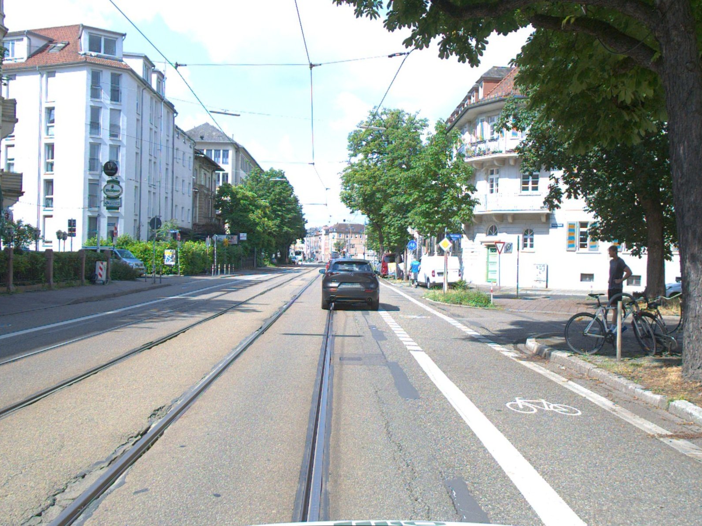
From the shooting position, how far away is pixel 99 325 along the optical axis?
51.8 ft

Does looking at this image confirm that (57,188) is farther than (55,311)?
Yes

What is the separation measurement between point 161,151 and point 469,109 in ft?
111

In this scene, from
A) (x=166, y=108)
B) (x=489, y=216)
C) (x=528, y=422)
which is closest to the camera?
(x=528, y=422)

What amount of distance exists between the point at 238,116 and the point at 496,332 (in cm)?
2624

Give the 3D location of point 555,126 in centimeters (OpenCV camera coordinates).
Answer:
(406, -257, 1402)

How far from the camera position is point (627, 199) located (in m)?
23.2

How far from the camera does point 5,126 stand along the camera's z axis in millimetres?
36214

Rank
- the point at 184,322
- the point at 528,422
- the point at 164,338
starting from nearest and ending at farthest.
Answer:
1. the point at 528,422
2. the point at 164,338
3. the point at 184,322

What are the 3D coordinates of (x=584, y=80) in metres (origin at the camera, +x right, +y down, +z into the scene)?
(3.87, -2.88, 11.73)

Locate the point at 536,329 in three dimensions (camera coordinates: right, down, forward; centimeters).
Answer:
(460, 157, 1755)

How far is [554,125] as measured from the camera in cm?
1396

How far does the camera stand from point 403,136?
49.9 metres

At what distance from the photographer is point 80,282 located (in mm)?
31185

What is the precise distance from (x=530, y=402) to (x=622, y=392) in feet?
5.53

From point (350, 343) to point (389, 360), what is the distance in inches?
85.2

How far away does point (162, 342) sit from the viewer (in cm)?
1277

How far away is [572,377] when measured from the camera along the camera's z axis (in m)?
10.1

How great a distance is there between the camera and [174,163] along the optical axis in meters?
73.3

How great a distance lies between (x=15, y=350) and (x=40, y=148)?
4932 centimetres

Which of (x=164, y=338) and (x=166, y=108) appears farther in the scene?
(x=166, y=108)

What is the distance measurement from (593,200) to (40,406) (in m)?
19.8

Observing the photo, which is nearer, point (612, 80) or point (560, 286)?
point (612, 80)
